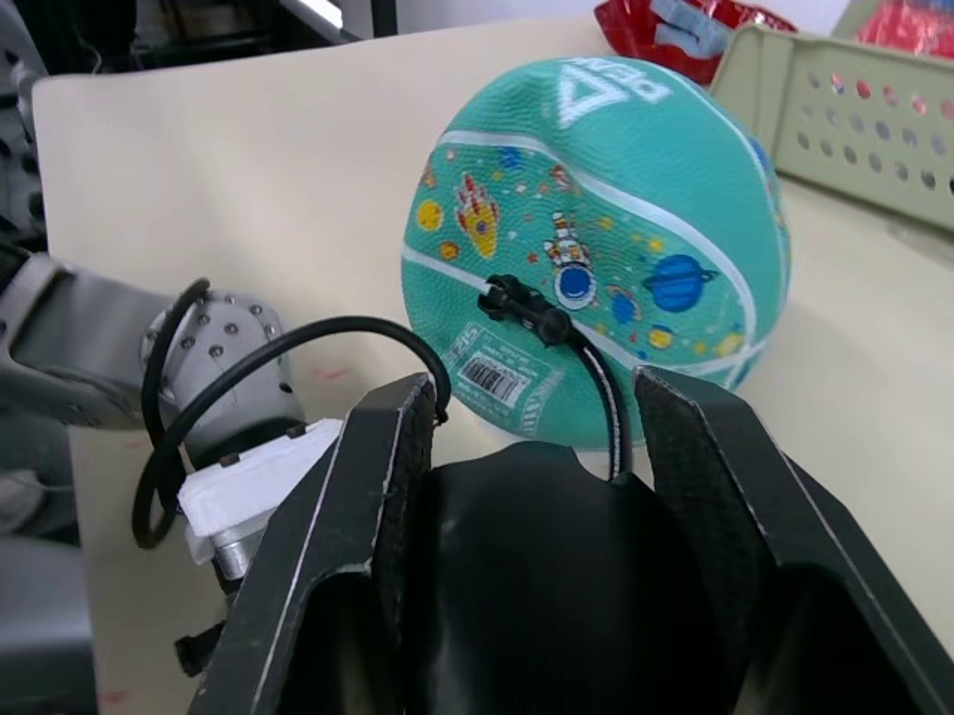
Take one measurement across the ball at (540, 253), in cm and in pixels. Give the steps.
True span ≈ 16.6 cm
Endpoints: (403, 253), (789, 253)
Span in the image = 789 − 403 = 386 px
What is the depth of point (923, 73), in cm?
38.1
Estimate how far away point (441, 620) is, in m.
0.07
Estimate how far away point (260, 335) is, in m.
0.24
